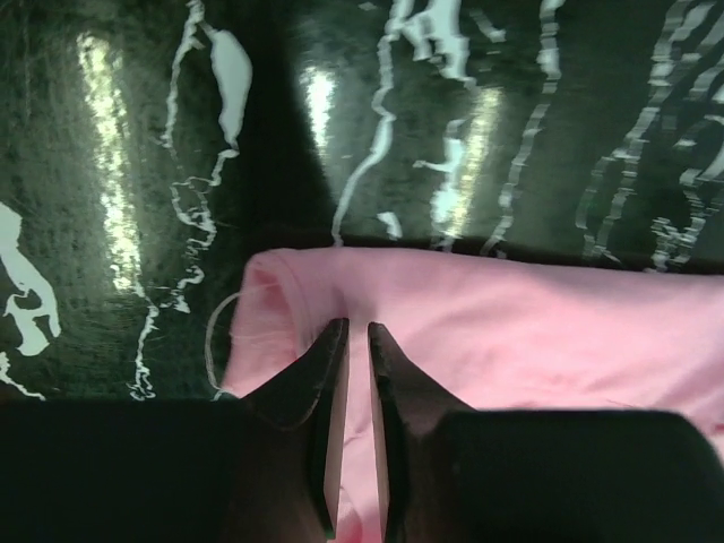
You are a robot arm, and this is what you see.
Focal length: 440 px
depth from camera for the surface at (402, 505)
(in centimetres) 6.4 centimeters
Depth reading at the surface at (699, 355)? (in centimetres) 20.9 centimeters
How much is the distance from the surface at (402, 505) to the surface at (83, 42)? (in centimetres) 11.7 centimeters
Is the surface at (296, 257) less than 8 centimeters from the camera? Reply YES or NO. NO
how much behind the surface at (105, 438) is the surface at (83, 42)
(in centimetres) 6.8 centimeters
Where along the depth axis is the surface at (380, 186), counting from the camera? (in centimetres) 13.9 centimeters
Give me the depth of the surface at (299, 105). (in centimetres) 12.0 centimeters
